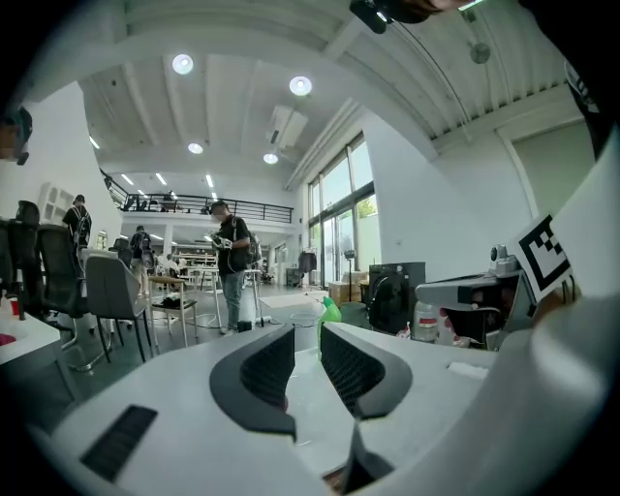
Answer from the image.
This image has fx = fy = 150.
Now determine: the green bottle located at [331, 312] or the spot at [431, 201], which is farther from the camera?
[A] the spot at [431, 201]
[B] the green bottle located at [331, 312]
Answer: [A]
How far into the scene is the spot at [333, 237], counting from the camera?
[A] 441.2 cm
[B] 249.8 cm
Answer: [A]
